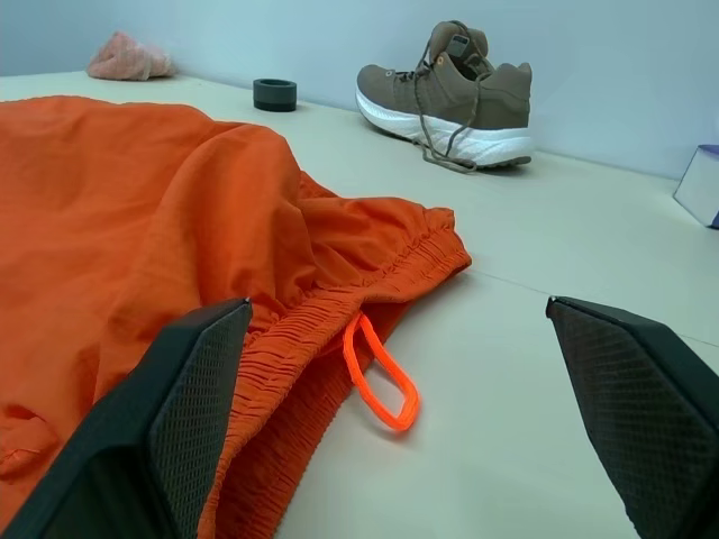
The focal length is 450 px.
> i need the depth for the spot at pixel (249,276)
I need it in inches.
8
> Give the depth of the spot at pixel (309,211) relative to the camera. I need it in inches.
10
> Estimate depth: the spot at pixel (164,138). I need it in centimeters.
28
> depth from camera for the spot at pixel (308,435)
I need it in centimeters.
16
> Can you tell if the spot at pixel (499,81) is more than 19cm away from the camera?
yes
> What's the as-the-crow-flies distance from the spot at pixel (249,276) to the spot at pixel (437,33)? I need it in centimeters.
41
